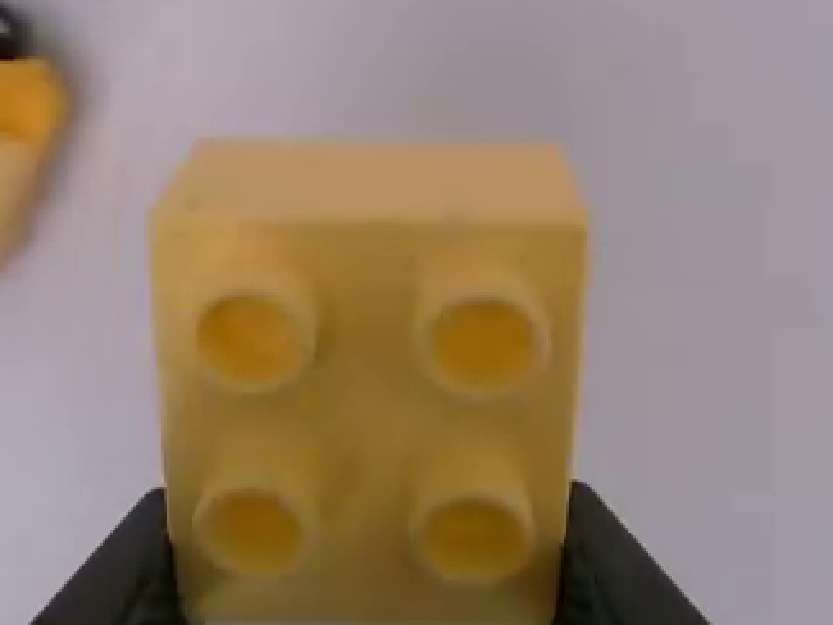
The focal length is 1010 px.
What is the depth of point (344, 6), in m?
0.19
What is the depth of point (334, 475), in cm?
7.7
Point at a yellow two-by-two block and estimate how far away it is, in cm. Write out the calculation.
Position in the image: (370, 303)
Edge pixels: (162, 384), (575, 390)
Apparent size = sqrt((575 - 162)**2 + (390 - 384)**2) = 413 px
Physical size ~ 3.1 cm
Distance from the camera = focal length * physical size / apparent size = 1010 * 3.1 / 413 = 7.6 cm
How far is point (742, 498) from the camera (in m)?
0.21
